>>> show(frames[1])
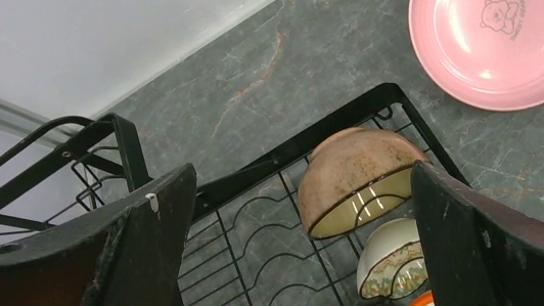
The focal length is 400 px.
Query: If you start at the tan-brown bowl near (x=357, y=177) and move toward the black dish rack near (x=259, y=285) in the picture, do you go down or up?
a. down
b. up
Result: a
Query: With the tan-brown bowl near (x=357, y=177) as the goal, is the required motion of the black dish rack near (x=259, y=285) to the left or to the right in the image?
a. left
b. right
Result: b
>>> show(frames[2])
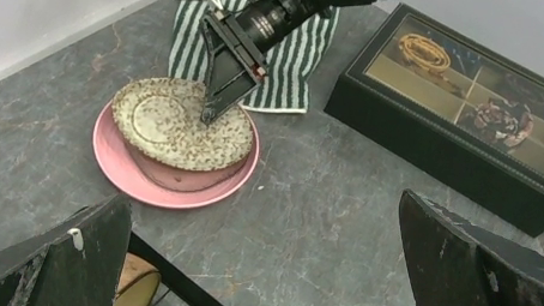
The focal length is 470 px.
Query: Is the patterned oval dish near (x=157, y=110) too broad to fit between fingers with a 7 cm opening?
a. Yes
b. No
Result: a
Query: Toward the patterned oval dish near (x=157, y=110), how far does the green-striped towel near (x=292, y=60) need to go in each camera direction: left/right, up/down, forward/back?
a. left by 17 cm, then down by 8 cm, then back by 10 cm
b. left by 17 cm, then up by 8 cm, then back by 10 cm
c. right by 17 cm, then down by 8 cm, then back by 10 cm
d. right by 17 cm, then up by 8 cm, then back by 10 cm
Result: a
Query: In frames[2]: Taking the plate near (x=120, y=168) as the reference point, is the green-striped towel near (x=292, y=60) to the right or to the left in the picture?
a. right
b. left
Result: a
